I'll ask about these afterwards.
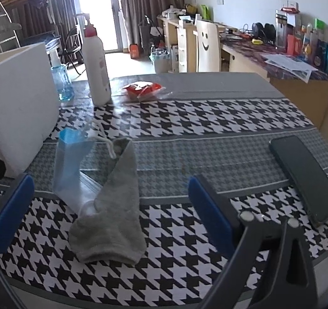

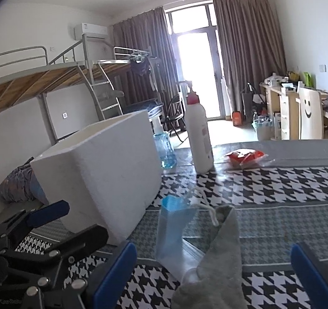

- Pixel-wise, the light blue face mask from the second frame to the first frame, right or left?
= left
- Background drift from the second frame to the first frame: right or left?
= left
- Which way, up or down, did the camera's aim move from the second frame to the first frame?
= down
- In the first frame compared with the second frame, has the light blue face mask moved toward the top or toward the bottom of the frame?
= toward the top
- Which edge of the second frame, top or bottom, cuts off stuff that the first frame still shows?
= bottom
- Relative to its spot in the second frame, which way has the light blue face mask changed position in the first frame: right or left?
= left
